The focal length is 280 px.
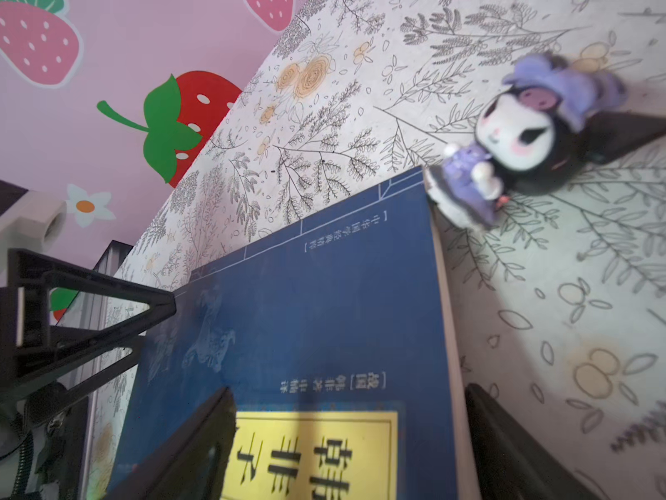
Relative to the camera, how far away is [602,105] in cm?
7.0

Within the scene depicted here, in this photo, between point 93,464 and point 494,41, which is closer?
point 494,41

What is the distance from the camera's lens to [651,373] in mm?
71

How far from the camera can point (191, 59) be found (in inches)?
13.69

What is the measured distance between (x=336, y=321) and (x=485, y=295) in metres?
0.057

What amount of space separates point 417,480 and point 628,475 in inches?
2.15

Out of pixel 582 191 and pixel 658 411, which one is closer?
pixel 658 411

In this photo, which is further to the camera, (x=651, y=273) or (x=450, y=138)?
(x=450, y=138)

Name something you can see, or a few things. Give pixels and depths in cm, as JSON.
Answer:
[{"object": "small dark figurine", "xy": [528, 138], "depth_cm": 7.8}]

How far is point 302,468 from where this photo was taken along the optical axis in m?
0.091

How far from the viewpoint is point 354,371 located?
96mm

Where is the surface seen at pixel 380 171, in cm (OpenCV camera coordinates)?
(2.7, -4.1, 15.4)

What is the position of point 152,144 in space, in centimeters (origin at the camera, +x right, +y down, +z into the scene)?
(-24.0, -13.2, 38.8)

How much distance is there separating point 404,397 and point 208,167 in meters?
0.305

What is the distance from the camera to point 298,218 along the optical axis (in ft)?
0.615

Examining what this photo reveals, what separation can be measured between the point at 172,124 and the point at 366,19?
0.293 metres

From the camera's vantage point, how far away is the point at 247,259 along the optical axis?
0.600 ft

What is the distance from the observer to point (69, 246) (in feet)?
1.410
